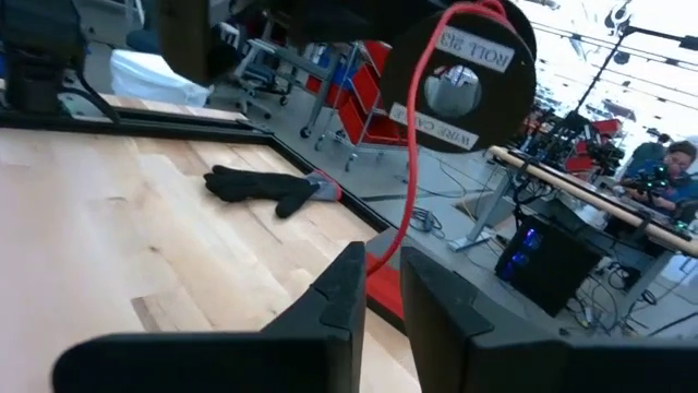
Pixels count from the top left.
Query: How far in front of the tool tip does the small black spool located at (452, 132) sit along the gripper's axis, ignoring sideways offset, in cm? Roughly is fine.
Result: Around 8 centimeters to go.
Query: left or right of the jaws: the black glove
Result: My answer: left.
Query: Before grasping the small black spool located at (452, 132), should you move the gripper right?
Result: yes
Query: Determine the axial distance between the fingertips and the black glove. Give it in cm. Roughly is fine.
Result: About 36 centimeters.
